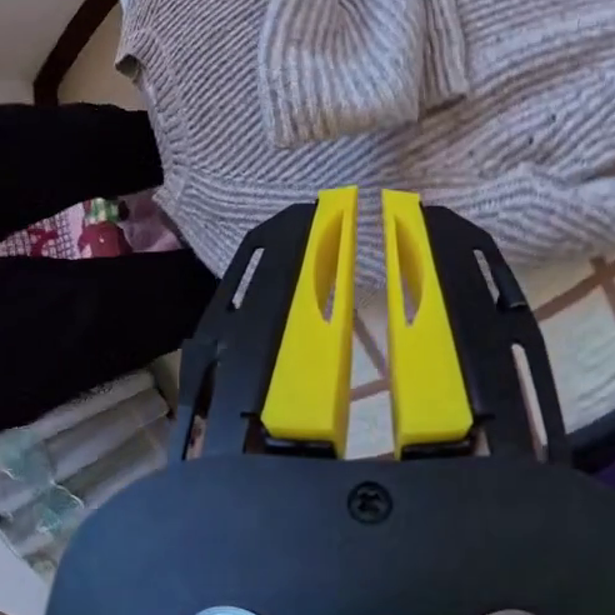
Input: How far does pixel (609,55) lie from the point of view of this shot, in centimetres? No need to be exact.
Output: 11 cm
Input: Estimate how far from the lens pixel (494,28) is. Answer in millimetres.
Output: 141 mm
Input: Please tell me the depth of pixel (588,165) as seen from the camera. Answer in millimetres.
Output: 138 mm
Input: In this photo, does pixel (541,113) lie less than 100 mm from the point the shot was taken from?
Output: no
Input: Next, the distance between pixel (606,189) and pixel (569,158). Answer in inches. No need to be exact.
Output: 1 in
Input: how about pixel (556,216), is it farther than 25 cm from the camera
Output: no
